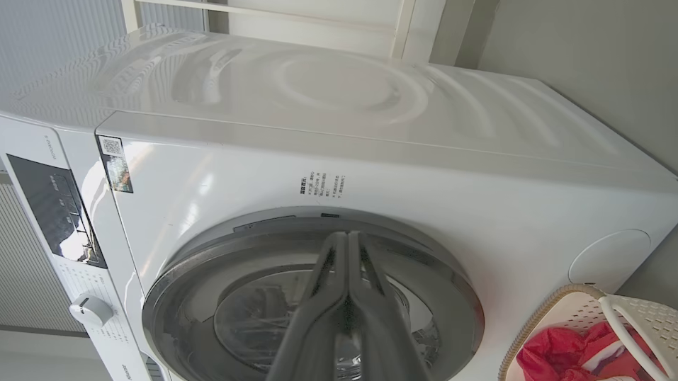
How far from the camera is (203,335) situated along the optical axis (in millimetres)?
496

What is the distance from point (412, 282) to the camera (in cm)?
41.9

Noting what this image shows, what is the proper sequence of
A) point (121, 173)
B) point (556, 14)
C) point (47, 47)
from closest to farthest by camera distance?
point (121, 173) → point (556, 14) → point (47, 47)

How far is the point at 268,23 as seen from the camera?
1182 millimetres

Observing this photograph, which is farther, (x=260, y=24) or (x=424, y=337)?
(x=260, y=24)

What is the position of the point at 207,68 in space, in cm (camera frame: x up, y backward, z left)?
(18.9, -54.9, 20.4)

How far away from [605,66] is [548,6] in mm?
251

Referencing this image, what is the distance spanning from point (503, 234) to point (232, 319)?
0.392m

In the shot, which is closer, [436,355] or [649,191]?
[649,191]

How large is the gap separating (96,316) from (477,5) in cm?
112.5

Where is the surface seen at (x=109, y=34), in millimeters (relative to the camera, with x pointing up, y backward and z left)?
(492, -1106, 722)

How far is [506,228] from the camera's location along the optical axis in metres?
0.416

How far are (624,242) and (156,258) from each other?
59.8cm

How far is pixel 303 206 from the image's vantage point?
1.293 feet

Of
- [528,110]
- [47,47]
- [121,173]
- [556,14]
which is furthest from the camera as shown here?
[47,47]

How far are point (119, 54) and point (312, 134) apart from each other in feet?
1.269

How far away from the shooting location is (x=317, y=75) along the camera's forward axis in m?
0.591

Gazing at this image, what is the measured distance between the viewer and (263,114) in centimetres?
42.4

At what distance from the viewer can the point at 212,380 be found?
1.778 feet

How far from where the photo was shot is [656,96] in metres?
0.494

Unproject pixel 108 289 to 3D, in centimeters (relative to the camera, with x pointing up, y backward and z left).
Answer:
(-13.4, -45.8, 31.3)

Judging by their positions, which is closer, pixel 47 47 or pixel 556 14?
pixel 556 14

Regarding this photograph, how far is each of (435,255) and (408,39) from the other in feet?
3.394
